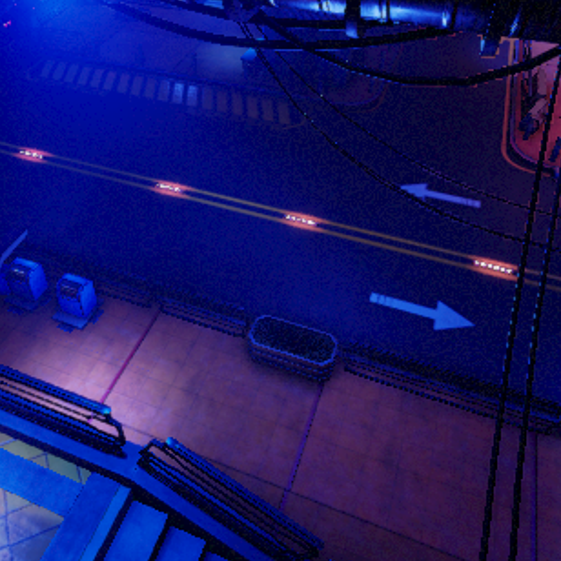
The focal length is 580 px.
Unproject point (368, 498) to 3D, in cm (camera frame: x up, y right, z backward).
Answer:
(-460, 184, -1385)

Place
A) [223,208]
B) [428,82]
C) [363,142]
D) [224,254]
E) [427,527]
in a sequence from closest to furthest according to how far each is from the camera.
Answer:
[428,82]
[427,527]
[224,254]
[223,208]
[363,142]

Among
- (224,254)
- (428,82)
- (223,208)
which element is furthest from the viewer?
(223,208)

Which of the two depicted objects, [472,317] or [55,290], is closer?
[55,290]

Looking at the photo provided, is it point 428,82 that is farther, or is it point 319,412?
point 319,412

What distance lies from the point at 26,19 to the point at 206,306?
84.5ft

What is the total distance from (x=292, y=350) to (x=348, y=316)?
2.81 meters

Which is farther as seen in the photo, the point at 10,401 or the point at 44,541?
the point at 10,401

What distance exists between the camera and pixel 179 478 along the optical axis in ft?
30.7

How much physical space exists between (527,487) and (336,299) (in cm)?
653

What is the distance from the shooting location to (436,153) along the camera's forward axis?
76.0 ft

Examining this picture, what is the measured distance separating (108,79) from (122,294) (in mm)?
14262

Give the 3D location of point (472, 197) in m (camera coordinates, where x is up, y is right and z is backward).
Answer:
(3.11, 6.80, -21.37)

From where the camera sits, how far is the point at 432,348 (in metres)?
16.8

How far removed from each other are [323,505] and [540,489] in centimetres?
479

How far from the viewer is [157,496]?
9.06 meters

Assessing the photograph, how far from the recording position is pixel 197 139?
23.4m

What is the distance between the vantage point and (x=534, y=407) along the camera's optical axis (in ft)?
47.7

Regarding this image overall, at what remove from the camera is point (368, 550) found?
13148 millimetres

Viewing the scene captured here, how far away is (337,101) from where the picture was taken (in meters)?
25.4

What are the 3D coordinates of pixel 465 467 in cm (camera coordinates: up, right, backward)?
(-406, 409, -1446)

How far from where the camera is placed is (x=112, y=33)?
2980cm

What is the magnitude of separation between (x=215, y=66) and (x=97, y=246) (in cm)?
1303
